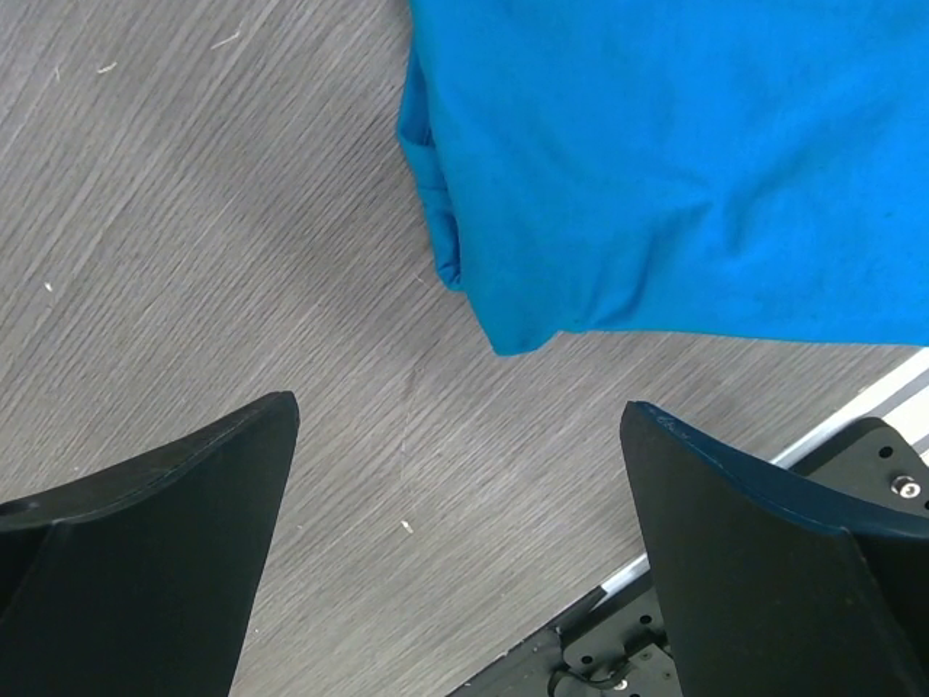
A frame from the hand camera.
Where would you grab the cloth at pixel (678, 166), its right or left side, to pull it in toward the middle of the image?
left

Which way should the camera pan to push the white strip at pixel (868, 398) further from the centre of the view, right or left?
left

